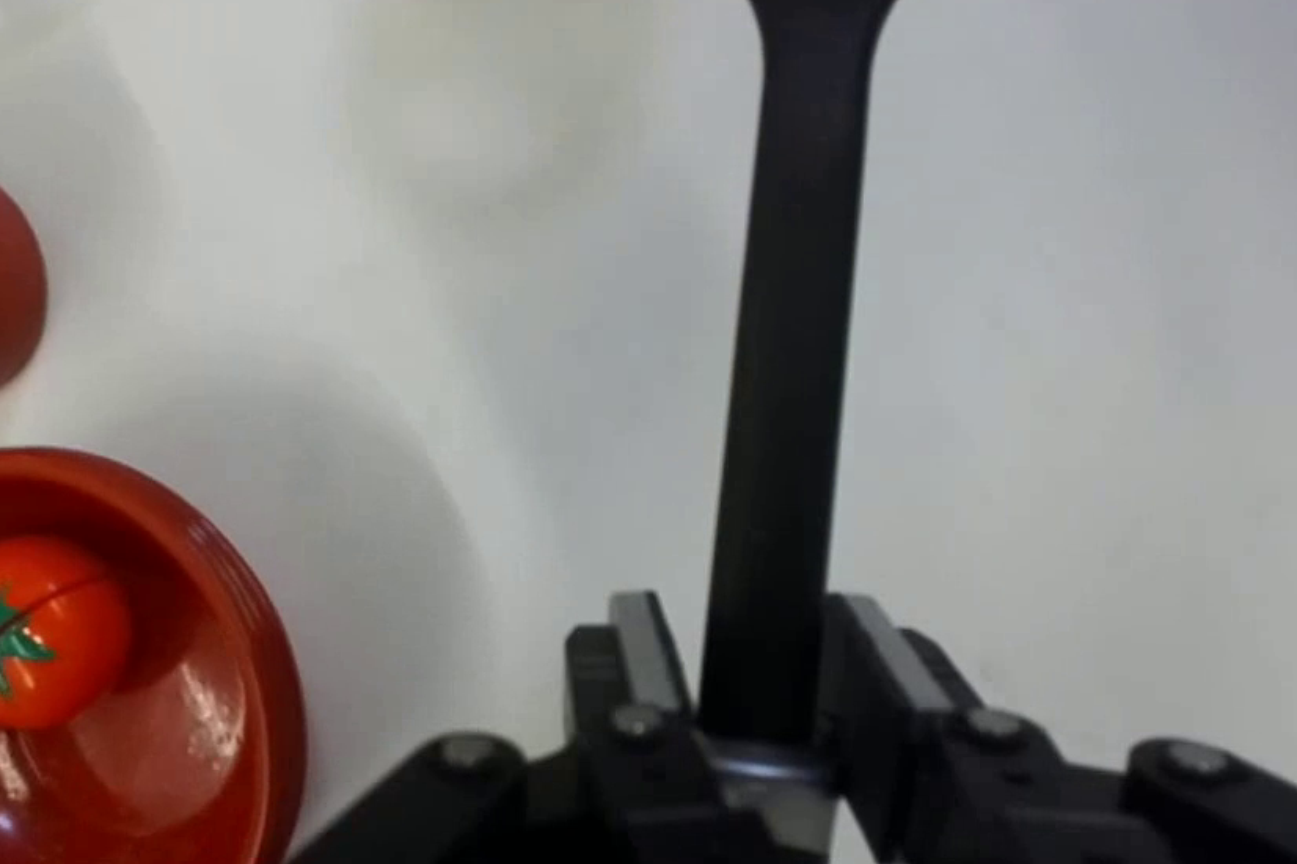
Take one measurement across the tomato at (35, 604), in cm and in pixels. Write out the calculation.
True span: about 5.5 cm
Edges: (35, 536), (35, 729)
Apparent span = 729 - 536 = 193 px
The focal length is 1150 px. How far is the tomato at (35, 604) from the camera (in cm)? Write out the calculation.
Distance = focal length * true span / apparent span = 1150 * 5.5 / 193 = 32.8 cm
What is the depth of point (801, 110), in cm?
15.4
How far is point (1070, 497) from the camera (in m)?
0.313
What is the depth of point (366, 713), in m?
0.384
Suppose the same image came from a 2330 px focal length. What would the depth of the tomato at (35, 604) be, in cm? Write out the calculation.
Distance = focal length * true span / apparent span = 2330 * 5.5 / 193 = 66.4 cm
